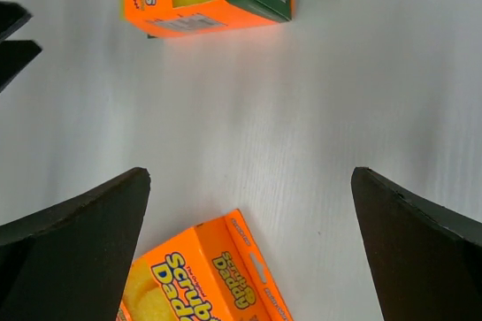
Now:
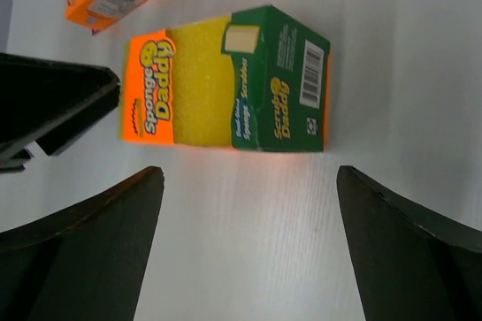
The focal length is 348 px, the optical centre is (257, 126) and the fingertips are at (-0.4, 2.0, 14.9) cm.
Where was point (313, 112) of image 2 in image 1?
out of view
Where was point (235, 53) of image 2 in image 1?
out of view
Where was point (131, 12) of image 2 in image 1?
out of view
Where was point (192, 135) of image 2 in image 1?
out of view
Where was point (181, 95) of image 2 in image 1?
out of view
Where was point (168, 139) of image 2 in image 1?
[168, 5]
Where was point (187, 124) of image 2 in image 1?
out of view
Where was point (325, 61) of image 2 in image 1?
out of view
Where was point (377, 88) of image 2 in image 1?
out of view
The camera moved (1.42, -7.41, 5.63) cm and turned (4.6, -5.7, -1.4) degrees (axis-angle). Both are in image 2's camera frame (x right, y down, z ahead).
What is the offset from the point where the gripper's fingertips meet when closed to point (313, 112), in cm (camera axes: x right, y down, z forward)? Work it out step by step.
In image 1: out of view, so can't triangulate
Estimated depth ~ 19.9 cm
Right of the camera = (x - centre x) * depth / focal length = (313 - 257) * 19.9 / 348 = 3.2 cm
Down from the camera = (y - centre y) * depth / focal length = (112 - 126) * 19.9 / 348 = -0.8 cm
Offset = (right, down, depth) - fingertips = (3.2, -0.8, 19.9) - (-0.4, 2.0, 14.9) = (3.6, -2.8, 5.0) cm
Would closing now pinch that exact spot? no
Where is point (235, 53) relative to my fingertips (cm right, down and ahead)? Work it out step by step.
In image 1: out of view, so can't triangulate
Estimated depth ~ 17.1 cm
Right of the camera = (x - centre x) * depth / focal length = (235 - 257) * 17.1 / 348 = -1.1 cm
Down from the camera = (y - centre y) * depth / focal length = (53 - 126) * 17.1 / 348 = -3.6 cm
Offset = (right, down, depth) - fingertips = (-1.1, -3.6, 17.1) - (-0.4, 2.0, 14.9) = (-0.7, -5.6, 2.2) cm
Would closing now pinch that exact spot? no
